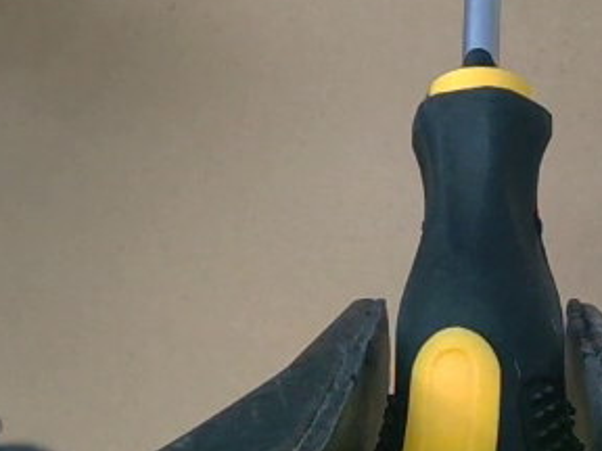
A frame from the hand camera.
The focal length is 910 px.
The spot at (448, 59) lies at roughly 311 millimeters from the camera.
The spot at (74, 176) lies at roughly 409 millimeters from the camera.
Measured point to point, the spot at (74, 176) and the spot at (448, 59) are 178 millimeters apart.
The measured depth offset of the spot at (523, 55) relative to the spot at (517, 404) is 192 millimeters.
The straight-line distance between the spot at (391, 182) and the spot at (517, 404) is 217 millimeters.
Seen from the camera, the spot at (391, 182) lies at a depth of 319 millimeters.
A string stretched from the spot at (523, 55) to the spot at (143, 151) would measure 166 millimeters.
